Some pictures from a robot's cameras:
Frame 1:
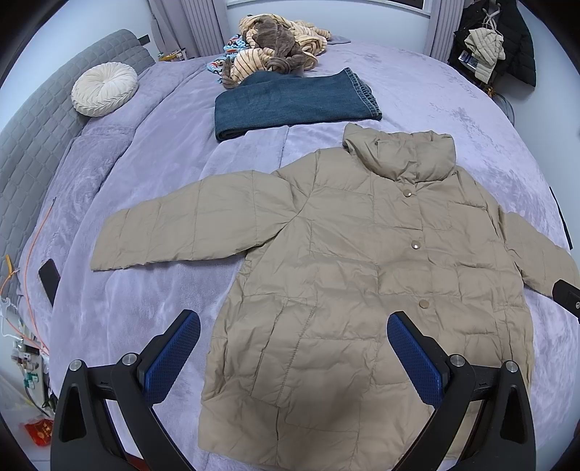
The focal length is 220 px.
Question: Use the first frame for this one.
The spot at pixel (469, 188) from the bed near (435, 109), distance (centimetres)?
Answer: 40.3

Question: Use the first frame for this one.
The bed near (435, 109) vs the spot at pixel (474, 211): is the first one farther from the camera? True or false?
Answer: true

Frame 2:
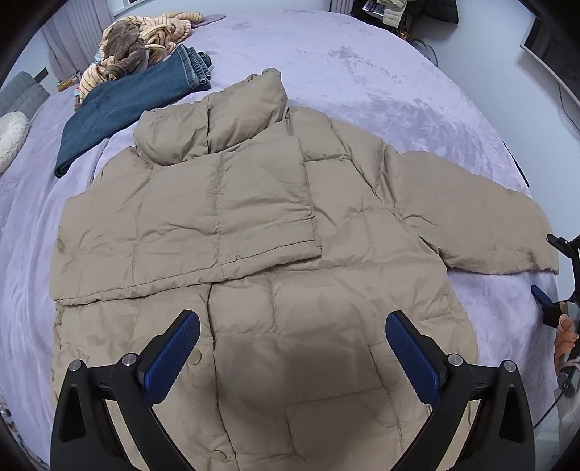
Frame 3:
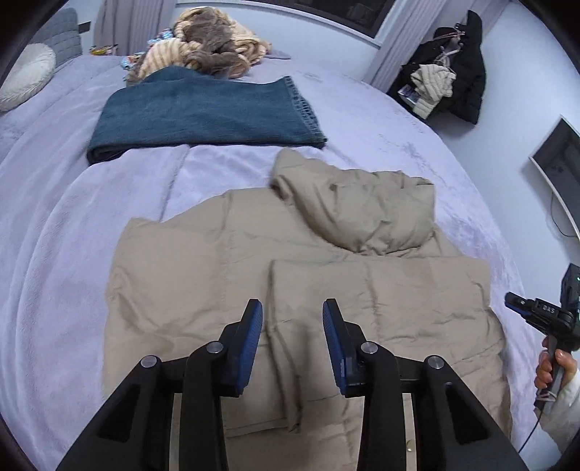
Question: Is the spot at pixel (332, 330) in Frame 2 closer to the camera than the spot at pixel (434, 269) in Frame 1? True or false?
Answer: true

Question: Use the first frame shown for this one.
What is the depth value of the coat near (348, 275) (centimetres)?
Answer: 29.5

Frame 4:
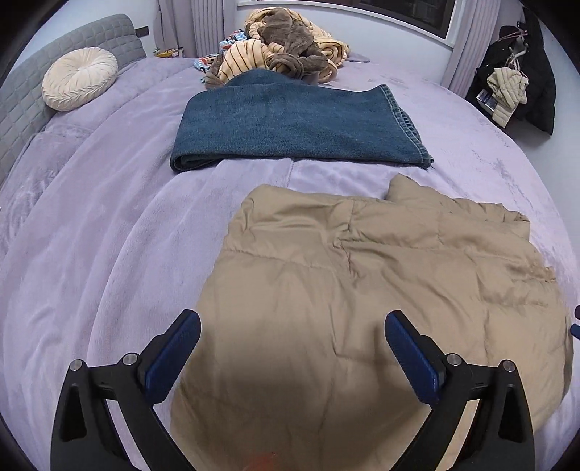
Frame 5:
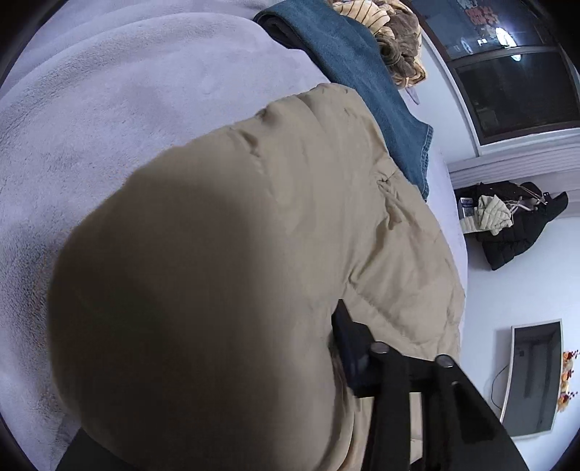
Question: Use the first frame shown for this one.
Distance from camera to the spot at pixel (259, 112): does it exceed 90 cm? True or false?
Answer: false

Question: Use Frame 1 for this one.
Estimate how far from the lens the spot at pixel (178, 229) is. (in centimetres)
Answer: 33.9

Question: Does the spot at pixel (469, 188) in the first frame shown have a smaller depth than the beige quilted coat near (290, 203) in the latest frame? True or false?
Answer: false

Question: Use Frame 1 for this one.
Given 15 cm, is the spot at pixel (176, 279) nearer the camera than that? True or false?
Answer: false

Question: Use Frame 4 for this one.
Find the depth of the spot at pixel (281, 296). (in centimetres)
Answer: 16.3

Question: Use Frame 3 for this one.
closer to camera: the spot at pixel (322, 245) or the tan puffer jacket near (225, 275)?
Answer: tan puffer jacket near (225, 275)

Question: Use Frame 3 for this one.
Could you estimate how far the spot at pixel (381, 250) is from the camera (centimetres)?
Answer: 25.3

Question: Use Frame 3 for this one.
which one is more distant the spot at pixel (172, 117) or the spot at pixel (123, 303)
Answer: spot at pixel (172, 117)

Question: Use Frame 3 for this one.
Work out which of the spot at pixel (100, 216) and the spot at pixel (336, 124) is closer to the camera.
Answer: spot at pixel (100, 216)

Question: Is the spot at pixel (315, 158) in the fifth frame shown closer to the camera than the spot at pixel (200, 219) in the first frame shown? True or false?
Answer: true

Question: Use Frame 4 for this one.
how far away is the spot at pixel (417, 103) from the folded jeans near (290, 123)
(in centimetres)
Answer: 50.9

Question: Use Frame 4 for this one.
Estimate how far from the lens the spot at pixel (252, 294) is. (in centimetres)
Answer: 16.2

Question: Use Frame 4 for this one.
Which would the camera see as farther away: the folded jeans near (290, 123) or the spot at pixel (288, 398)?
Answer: folded jeans near (290, 123)

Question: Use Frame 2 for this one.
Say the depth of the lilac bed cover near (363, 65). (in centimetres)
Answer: 40.4

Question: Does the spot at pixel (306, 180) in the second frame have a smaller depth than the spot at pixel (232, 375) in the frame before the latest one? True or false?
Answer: false

